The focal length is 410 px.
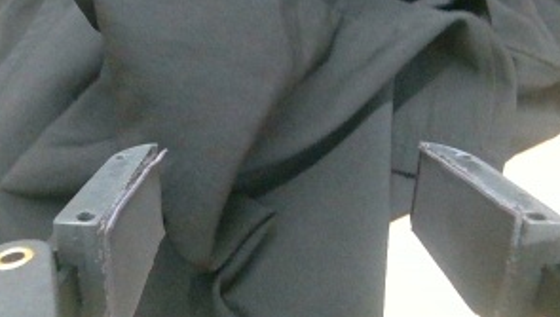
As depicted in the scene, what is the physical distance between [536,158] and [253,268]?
0.15m

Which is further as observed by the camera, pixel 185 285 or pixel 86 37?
pixel 86 37

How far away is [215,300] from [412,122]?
0.12 metres

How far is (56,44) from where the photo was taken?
0.18 meters

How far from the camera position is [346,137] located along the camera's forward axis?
0.18 meters

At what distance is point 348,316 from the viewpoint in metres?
0.13

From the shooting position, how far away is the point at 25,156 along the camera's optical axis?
0.15 m

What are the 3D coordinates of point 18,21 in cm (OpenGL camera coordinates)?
(-13.0, 6.8, -19.1)

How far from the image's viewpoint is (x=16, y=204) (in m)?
0.15

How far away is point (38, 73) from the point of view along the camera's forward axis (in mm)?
169

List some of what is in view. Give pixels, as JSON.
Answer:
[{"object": "garment", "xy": [242, 42]}]

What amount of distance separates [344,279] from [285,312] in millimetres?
22

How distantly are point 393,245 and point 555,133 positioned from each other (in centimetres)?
10.6

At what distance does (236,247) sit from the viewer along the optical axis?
0.473 ft

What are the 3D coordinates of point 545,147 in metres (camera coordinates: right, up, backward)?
(0.128, 0.006, -0.210)

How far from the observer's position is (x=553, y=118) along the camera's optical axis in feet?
0.69

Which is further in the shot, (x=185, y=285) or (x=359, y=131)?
(x=359, y=131)
